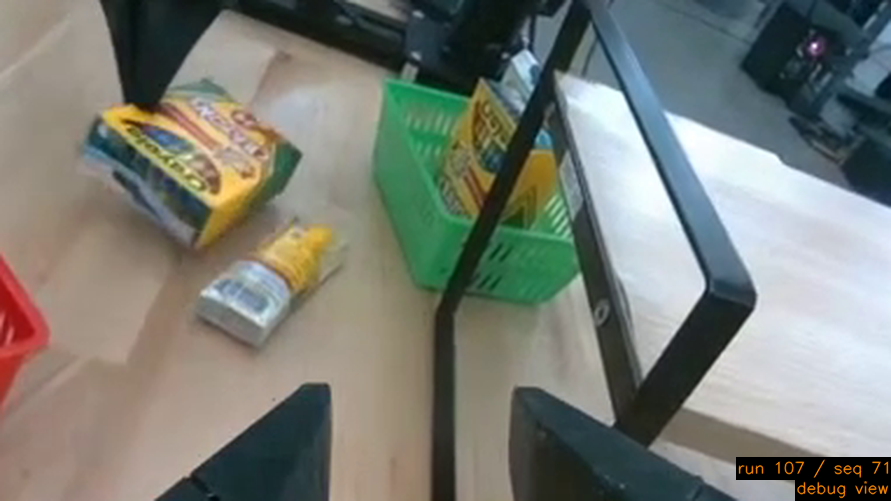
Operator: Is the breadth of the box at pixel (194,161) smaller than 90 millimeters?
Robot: Yes
